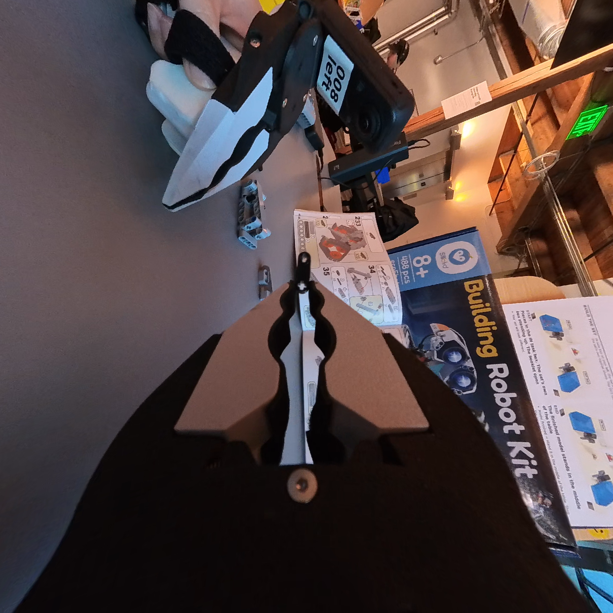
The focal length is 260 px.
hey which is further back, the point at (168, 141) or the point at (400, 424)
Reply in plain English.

Out of the point at (168, 141) and the point at (400, 424), the one further from the camera is the point at (168, 141).

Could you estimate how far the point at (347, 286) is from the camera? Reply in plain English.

The distance between the lens and the point at (347, 286) is 0.32 metres.

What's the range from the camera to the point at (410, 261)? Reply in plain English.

The z-distance from the camera to the point at (410, 261) is 0.34 metres.

